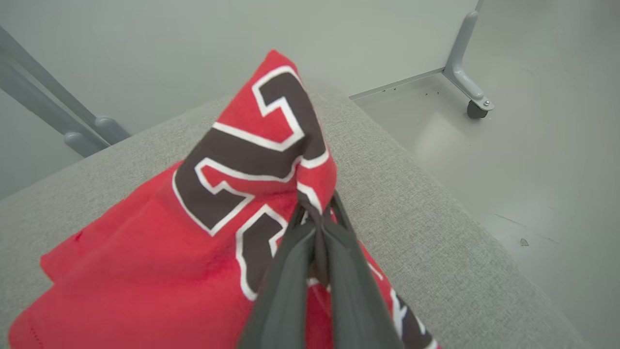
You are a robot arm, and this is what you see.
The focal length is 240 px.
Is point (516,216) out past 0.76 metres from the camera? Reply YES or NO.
NO.
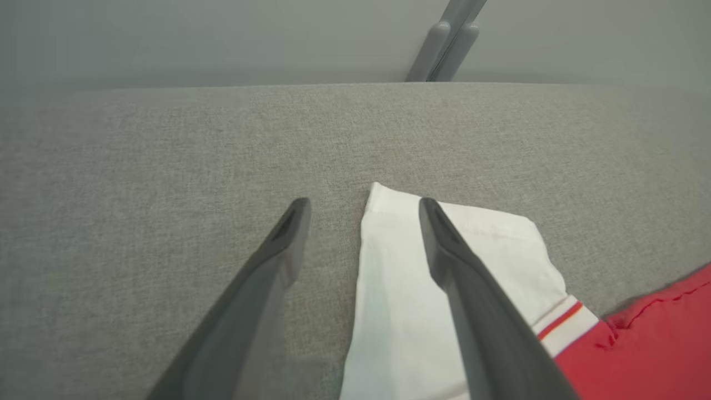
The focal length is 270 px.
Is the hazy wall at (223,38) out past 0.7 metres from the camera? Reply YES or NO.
NO.
